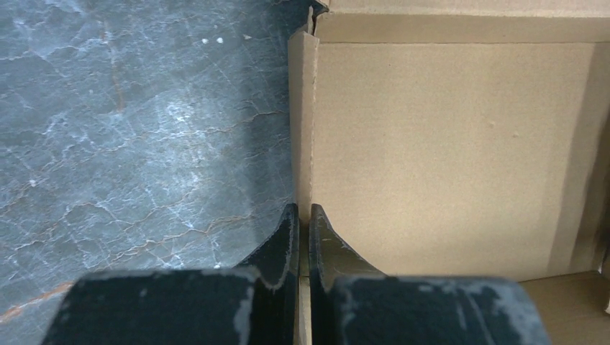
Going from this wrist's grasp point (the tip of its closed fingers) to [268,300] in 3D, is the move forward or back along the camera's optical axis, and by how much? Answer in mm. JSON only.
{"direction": "back", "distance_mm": 106}

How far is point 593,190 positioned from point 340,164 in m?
0.20

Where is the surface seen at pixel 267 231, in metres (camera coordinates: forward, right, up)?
(0.193, -0.026, -0.036)

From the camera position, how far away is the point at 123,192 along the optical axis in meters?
0.17

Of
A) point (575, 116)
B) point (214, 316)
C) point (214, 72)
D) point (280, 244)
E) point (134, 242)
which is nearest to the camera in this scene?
point (214, 316)

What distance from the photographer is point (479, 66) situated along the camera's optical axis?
18.3 cm

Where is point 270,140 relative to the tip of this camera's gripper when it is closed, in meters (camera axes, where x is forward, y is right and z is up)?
(0.026, -0.021, 0.037)

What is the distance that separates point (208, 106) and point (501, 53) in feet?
0.57

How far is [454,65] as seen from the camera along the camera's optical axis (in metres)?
0.18

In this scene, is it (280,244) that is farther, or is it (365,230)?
(365,230)

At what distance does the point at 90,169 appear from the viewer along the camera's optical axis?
16.3cm

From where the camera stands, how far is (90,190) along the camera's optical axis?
0.545ft

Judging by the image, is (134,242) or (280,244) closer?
(280,244)

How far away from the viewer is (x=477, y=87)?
0.19 meters

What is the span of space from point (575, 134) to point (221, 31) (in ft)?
0.79

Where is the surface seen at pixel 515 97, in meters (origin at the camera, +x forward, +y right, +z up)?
(0.195, 0.130, 0.048)

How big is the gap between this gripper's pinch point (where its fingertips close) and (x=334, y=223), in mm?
50

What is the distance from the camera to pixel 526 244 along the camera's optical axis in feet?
0.77

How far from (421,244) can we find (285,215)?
12.4 centimetres

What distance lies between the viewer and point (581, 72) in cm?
19.9

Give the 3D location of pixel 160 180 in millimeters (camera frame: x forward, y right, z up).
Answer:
(171, -83, -4)

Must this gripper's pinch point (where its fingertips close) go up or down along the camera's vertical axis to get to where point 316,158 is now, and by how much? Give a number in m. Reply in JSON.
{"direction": "up", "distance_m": 0.027}

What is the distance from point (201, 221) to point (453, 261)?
0.18 metres

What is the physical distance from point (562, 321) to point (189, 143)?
0.27 meters

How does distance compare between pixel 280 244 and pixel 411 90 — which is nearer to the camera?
pixel 280 244

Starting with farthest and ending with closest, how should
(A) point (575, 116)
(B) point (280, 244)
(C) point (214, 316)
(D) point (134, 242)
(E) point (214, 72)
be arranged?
(A) point (575, 116)
(D) point (134, 242)
(E) point (214, 72)
(B) point (280, 244)
(C) point (214, 316)

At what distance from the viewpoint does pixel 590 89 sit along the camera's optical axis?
20.4 cm
